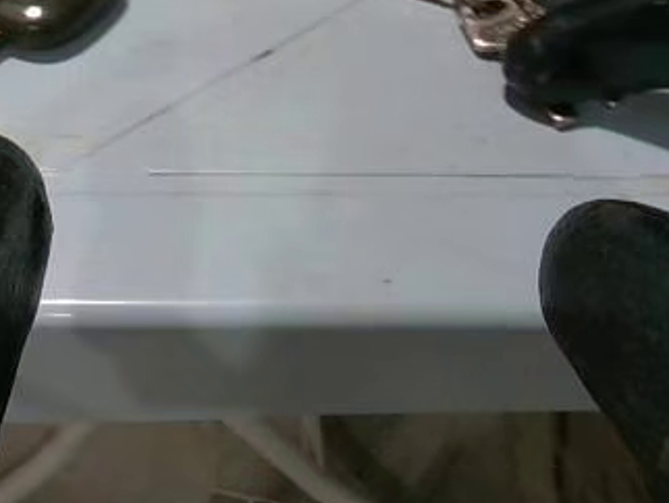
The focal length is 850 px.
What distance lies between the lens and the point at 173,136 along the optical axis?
17.3 cm

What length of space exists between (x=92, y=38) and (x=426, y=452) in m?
0.80

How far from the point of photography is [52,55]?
18.3 centimetres

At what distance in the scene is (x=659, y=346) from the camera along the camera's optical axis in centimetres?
8.6

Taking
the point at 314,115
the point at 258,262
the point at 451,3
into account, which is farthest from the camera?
the point at 451,3

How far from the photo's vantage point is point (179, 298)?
5.90 inches

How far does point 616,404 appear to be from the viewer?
0.09 m

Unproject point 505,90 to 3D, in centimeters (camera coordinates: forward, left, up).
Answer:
(19.0, -3.8, 3.6)

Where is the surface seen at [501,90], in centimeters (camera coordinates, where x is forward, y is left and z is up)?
(19.0, -3.7, 3.6)

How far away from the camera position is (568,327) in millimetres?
104

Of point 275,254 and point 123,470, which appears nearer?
point 275,254

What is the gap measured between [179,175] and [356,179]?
0.04 m

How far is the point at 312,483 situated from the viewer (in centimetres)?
76.7

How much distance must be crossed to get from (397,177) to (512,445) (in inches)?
32.38

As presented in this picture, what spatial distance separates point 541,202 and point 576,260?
0.259 ft

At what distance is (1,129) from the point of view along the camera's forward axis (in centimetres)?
16.9

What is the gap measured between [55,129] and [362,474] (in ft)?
2.59

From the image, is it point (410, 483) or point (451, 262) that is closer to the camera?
point (451, 262)

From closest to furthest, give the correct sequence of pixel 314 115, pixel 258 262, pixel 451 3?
pixel 258 262, pixel 314 115, pixel 451 3

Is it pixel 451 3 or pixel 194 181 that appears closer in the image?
pixel 194 181

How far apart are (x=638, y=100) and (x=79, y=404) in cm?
13.7

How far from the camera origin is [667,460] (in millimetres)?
84

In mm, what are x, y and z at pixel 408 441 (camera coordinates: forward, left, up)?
(932, -76, -202)
